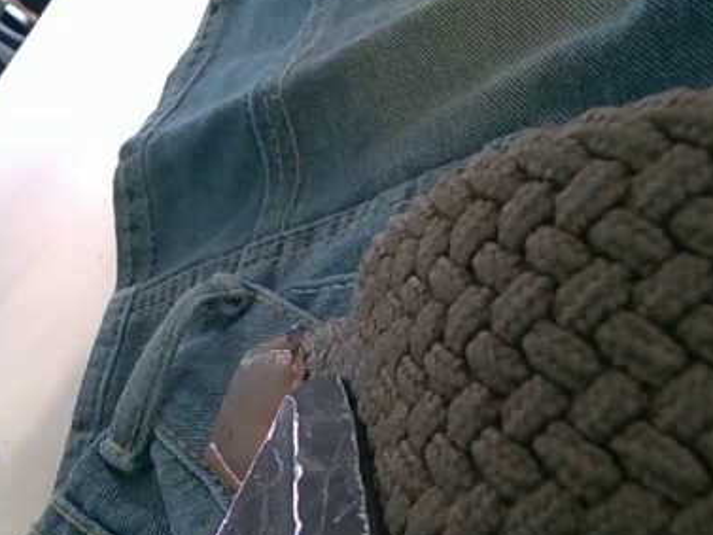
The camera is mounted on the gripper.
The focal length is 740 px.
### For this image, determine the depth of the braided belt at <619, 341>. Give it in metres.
It's roughly 0.058 m from the lens.

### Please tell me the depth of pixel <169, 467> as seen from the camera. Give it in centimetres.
Somewhere near 17.4 cm.

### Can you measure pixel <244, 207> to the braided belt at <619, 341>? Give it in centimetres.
Approximately 19.5 cm.

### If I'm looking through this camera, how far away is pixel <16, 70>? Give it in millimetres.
559 mm.

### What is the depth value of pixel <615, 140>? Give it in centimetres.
Pixel <615, 140> sits about 6.4 cm away.

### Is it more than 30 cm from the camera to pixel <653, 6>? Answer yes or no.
no

